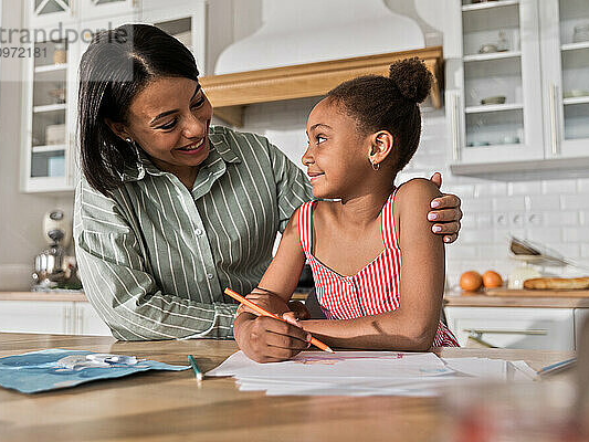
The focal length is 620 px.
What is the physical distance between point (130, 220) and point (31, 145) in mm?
2347

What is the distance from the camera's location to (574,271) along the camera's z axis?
275 centimetres

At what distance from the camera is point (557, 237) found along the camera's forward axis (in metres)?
2.80

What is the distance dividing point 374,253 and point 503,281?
6.25 feet

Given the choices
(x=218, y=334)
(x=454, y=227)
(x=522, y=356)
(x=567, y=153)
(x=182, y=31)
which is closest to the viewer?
(x=522, y=356)

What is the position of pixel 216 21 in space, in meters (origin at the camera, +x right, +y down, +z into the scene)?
(-0.41, -1.05, 3.25)

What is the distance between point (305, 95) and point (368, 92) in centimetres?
171

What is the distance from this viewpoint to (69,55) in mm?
3418

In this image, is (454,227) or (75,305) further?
(75,305)

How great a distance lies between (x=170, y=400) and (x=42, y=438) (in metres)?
0.13

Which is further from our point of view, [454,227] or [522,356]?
[454,227]

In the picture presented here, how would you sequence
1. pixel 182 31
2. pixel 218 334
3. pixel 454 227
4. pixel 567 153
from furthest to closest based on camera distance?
1. pixel 182 31
2. pixel 567 153
3. pixel 218 334
4. pixel 454 227

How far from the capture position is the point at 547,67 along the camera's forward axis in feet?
8.64

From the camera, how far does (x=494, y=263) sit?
2875 millimetres

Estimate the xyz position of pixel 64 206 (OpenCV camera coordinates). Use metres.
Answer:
(-1.33, -0.09, 3.56)

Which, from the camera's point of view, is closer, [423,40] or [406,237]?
[406,237]

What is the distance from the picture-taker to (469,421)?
18.5 inches

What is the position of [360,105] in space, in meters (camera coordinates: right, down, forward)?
(0.13, -0.22, 1.16)

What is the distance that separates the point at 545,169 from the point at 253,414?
2.62m

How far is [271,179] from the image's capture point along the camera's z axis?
1.48 m

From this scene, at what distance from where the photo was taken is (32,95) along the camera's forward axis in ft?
11.0

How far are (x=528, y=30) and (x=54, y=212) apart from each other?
2553mm

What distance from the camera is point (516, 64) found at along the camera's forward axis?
270 centimetres
